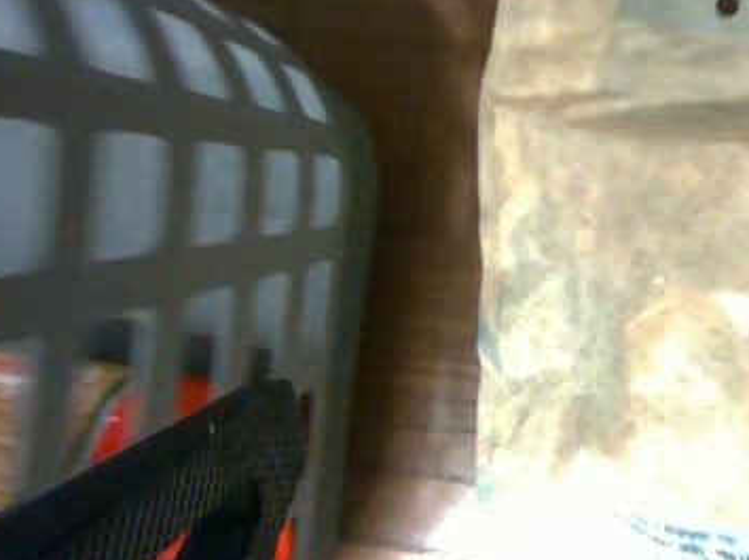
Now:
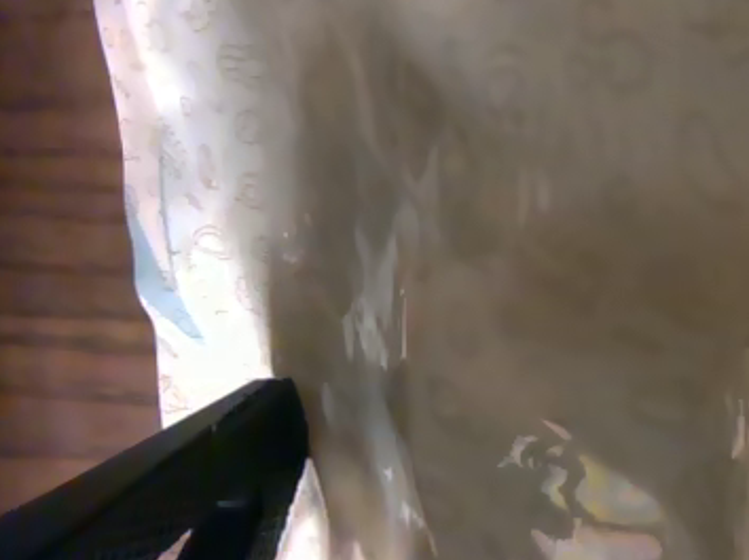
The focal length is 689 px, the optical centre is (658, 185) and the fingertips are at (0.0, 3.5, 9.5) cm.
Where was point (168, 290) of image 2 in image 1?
[493, 344]
